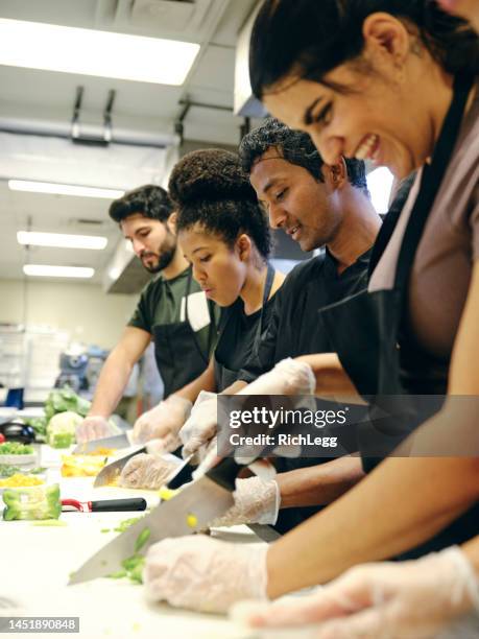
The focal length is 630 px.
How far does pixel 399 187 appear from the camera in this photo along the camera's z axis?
3.65 ft

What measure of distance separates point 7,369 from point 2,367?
67 millimetres

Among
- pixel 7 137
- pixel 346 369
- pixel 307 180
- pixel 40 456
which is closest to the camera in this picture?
pixel 346 369

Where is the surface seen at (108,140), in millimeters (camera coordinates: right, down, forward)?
(-950, -1292, 4562)

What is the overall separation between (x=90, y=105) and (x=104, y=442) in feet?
9.24

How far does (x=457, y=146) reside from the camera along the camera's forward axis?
777 mm

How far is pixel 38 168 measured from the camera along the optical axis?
15.1 feet

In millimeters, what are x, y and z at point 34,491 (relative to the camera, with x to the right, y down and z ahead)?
(-439, 369, 1356)

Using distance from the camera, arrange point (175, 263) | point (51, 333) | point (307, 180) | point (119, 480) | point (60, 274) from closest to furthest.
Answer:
point (307, 180) → point (119, 480) → point (175, 263) → point (51, 333) → point (60, 274)

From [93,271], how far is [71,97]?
6272mm

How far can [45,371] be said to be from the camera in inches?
255

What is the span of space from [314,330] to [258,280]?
440 millimetres

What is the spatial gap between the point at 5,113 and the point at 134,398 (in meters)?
4.73

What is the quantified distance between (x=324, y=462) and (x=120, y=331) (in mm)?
10957

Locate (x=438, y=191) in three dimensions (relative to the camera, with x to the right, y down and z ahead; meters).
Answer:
(0.25, -0.16, 0.79)

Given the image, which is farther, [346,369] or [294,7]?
[346,369]

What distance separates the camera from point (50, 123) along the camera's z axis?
4457mm

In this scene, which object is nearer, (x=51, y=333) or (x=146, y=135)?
(x=146, y=135)

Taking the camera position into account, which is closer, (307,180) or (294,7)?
(294,7)

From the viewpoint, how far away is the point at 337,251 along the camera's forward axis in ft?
4.81

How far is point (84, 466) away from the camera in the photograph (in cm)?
200

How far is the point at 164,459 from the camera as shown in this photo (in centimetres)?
175

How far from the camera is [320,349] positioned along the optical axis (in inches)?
54.9
